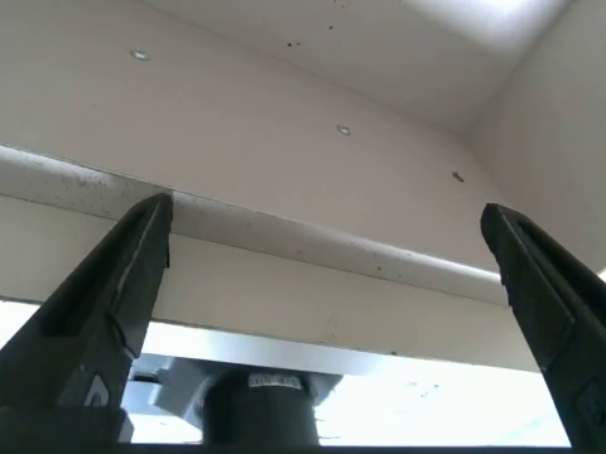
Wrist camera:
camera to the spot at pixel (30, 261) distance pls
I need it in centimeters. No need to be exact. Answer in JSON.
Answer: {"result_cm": 11}
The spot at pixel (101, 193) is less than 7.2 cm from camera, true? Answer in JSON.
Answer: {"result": false}
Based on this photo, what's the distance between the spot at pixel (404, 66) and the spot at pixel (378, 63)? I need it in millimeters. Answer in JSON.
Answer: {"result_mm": 17}
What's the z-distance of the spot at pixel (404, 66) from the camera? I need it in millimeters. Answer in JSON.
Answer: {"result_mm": 246}
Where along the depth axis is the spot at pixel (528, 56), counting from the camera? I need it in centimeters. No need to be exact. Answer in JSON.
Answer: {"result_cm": 25}
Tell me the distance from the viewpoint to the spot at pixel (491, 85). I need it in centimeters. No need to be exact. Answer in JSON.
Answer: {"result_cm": 26}
